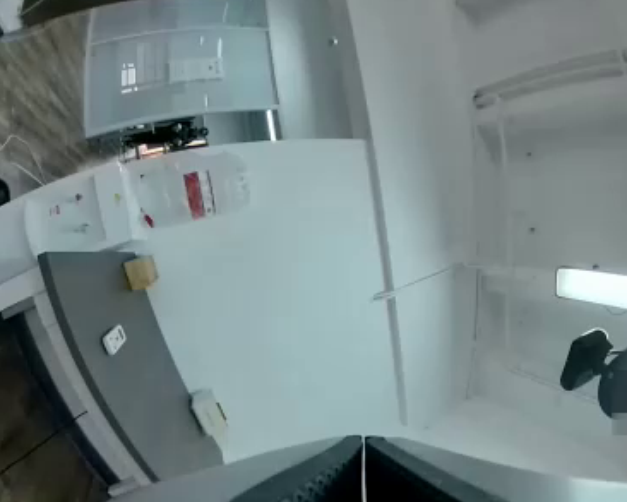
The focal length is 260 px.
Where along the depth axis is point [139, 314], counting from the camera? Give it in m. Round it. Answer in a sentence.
It's 1.0 m away.
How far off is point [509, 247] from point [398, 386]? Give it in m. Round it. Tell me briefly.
Roughly 1.6 m.
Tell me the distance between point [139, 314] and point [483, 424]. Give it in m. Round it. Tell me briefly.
About 2.9 m apart.
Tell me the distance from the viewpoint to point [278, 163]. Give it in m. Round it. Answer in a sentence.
The depth is 1.4 m.
